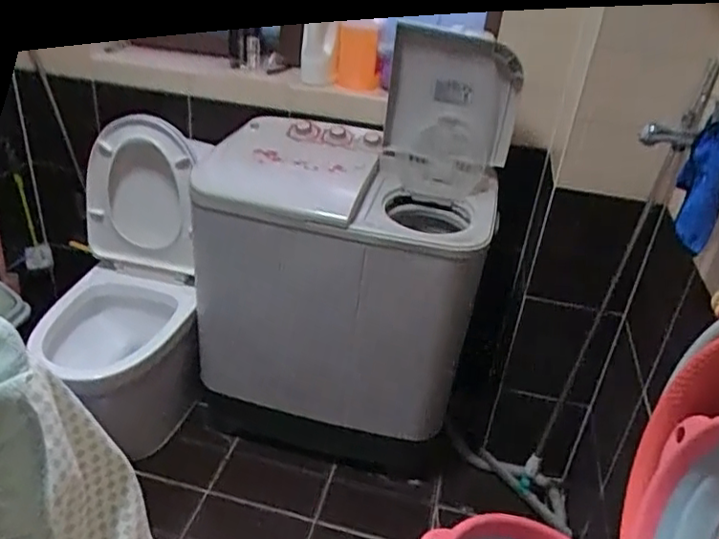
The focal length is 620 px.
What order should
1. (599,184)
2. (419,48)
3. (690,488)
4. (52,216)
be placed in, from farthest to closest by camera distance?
(52,216)
(419,48)
(599,184)
(690,488)

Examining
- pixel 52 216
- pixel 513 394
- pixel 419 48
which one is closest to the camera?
pixel 419 48

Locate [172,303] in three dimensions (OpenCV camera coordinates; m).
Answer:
(-0.575, 0.104, 1.900)

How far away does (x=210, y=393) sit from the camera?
1.850 meters

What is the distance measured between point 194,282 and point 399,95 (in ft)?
2.737

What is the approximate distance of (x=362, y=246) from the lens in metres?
1.482

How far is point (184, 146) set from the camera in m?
1.705

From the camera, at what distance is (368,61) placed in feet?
6.399

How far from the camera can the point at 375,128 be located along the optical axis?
1802mm

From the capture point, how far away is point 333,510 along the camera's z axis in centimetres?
191.5

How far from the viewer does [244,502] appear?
1.794 meters

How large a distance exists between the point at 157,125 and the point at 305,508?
1.171 meters

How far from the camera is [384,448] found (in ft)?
6.186

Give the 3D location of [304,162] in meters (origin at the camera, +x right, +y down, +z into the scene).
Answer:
(-0.150, -0.290, 1.680)

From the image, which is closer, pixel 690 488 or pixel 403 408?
pixel 690 488

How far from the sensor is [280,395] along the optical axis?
183.1 centimetres

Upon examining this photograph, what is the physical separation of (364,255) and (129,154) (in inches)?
28.71

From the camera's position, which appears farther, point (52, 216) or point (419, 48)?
point (52, 216)

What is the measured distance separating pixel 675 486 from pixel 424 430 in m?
1.216

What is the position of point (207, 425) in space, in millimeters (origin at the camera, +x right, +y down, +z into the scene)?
(-455, 470, 1854)

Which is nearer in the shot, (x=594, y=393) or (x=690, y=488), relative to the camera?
(x=690, y=488)

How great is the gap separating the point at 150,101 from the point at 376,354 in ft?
3.313

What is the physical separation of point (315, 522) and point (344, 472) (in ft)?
0.678
